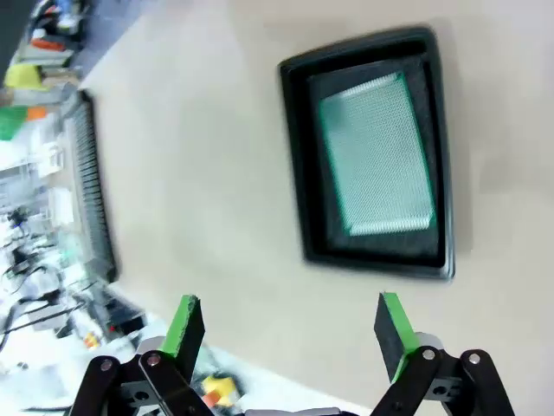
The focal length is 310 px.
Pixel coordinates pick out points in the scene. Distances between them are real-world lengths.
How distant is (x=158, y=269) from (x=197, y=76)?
363mm

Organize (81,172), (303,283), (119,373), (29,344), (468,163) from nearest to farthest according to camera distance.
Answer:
(119,373), (468,163), (303,283), (81,172), (29,344)

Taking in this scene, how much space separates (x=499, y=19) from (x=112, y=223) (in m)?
0.784

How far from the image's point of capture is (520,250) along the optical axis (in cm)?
18.6

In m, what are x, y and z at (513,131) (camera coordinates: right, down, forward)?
(0.170, -0.060, 0.174)

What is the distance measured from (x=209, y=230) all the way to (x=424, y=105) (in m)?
0.317

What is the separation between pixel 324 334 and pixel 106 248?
0.594 meters

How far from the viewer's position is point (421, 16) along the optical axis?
0.195m

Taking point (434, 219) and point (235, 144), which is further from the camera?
point (235, 144)

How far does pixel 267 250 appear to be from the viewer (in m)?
0.358

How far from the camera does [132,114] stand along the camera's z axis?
513mm

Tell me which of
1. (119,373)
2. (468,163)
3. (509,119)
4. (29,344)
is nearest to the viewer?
(119,373)

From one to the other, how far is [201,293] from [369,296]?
0.288 meters

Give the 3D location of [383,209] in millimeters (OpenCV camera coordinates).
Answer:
(87, -5, 247)

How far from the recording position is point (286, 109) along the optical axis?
267mm

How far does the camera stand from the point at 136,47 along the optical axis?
47.5 centimetres

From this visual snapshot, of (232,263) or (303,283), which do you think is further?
(232,263)

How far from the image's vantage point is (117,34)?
2366 millimetres

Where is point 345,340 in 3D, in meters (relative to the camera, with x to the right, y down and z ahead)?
(0.072, 0.134, 0.311)

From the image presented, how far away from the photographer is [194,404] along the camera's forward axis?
0.085 m

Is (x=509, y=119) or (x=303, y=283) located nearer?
(x=509, y=119)

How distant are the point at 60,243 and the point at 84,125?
6.500 feet

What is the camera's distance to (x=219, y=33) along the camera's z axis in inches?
13.15
